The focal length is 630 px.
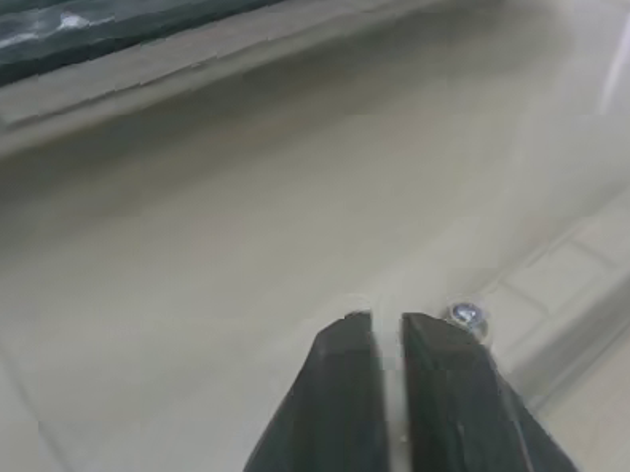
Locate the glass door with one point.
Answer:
(315, 165)

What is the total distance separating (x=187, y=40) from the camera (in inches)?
7.40

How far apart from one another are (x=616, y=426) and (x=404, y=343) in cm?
6.2

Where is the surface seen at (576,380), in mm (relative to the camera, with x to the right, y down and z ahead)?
(56, 31, 129)

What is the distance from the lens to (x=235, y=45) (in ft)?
0.621

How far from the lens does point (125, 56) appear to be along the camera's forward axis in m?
0.180

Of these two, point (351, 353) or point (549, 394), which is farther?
point (549, 394)

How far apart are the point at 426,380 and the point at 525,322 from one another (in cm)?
6.2

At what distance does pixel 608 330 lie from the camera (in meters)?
0.134

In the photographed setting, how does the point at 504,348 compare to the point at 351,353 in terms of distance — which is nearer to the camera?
the point at 351,353

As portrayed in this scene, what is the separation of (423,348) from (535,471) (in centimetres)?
2.2

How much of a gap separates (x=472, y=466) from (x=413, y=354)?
0.073ft

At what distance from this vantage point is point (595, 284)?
0.136 m

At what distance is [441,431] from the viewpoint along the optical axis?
66 millimetres

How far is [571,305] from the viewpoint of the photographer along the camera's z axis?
13.2 centimetres

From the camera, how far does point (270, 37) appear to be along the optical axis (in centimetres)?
19.5

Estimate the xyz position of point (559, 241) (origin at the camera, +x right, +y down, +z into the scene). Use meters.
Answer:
(0.059, 0.001, 0.149)
